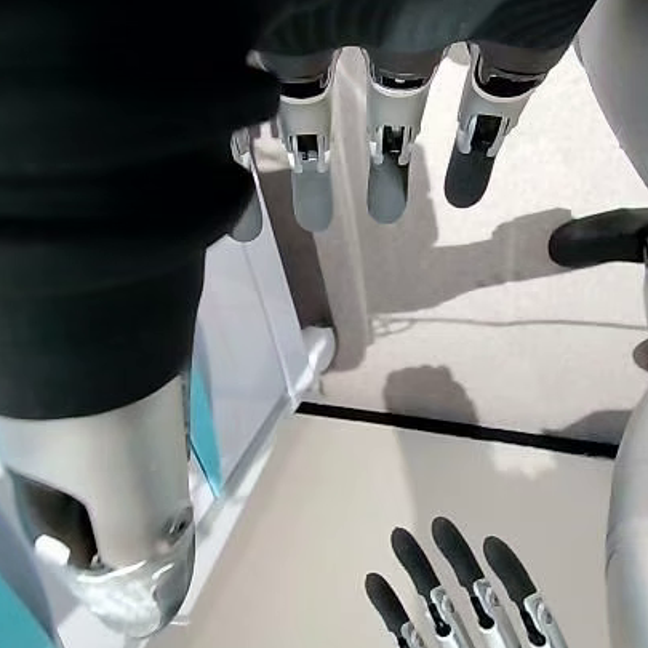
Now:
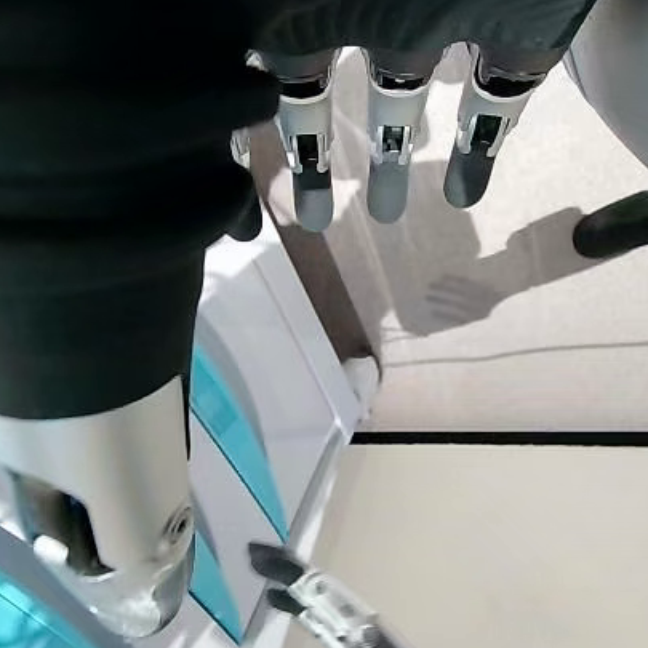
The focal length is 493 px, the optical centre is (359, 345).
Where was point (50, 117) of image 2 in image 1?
on the gripper
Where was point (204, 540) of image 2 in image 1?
hidden
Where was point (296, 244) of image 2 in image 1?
[273, 198]
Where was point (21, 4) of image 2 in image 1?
on the gripper
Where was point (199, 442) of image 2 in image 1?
hidden
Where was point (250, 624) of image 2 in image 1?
hidden
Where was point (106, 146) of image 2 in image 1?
on the gripper
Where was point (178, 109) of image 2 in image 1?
on the gripper
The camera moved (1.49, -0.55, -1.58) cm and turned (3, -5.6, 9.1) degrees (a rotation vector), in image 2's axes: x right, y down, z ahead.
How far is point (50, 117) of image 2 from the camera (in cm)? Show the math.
Match in image 1: it moves with the camera, so can't triangulate
Depth: about 4.5 cm
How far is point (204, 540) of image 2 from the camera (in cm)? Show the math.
Match in image 1: hidden, so can't triangulate
Depth: about 51.0 cm
